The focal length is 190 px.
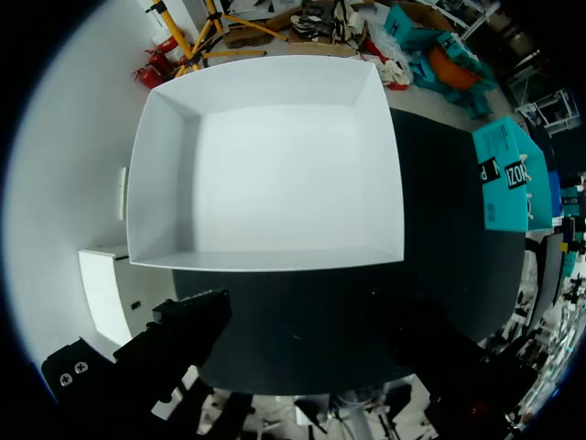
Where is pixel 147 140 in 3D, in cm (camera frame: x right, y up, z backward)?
(-25.3, 14.2, -22.9)

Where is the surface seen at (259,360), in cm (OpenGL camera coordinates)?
(-8.6, -30.1, -34.7)

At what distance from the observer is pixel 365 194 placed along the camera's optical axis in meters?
0.326

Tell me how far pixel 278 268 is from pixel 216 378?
16.34 inches

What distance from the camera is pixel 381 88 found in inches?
7.99

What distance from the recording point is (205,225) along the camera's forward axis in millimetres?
341

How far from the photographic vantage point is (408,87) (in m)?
1.060

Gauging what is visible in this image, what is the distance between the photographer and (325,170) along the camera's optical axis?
0.341 meters

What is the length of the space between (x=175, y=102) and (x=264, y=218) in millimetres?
299

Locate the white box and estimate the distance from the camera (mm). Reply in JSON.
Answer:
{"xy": [266, 175], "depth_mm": 340}

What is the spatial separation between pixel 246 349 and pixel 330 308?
205 millimetres

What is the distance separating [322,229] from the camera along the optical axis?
1.126ft

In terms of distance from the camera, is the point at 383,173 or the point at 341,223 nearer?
the point at 383,173

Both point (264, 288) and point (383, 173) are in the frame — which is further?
point (264, 288)

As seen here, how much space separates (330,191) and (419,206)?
197 mm

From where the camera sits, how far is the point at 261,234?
1.123 feet

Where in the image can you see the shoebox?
(513,179)

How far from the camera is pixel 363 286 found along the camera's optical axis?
1.135ft
